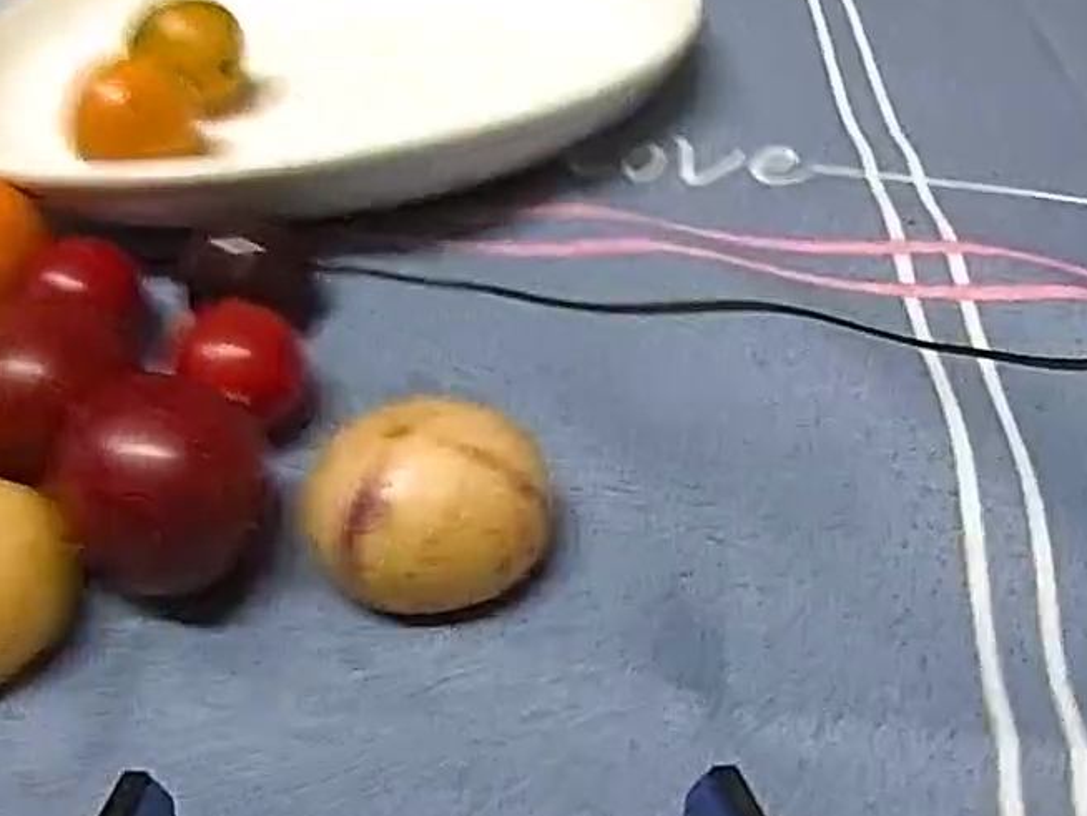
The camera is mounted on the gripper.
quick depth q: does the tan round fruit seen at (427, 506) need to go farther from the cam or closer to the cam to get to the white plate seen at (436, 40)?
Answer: farther
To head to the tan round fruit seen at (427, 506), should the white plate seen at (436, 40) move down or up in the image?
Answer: down
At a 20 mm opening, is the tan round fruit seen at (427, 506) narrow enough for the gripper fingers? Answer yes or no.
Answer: No.
